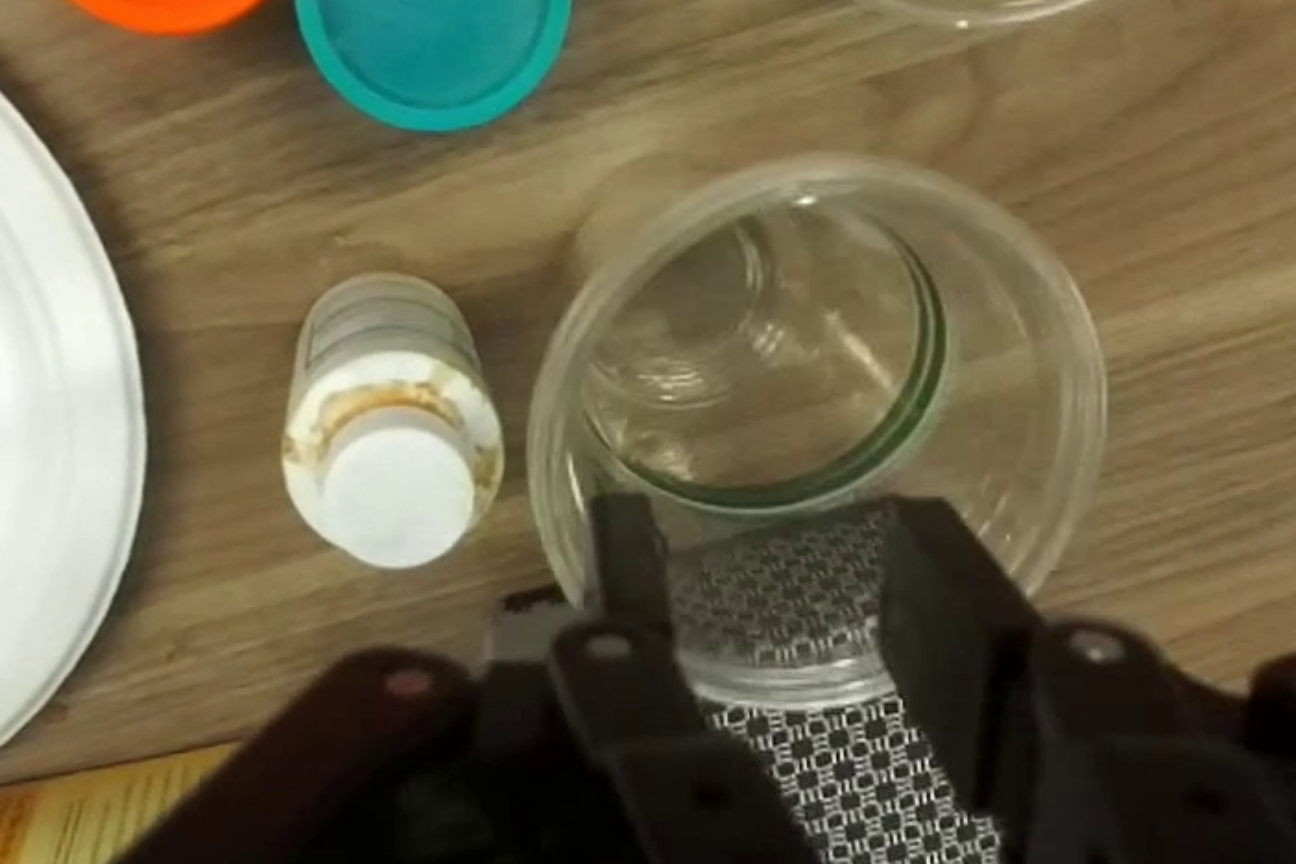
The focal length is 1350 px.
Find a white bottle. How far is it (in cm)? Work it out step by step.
Location: (388, 451)
Opposite edges: (287, 420), (497, 420)
Apparent span = 497 - 287 = 210 px
Physical span ≈ 3.9 cm
Depth = focal length * physical span / apparent span = 1350 * 3.9 / 210 = 25.1 cm
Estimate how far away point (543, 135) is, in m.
0.313
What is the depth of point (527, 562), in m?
0.347
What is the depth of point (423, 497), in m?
0.236
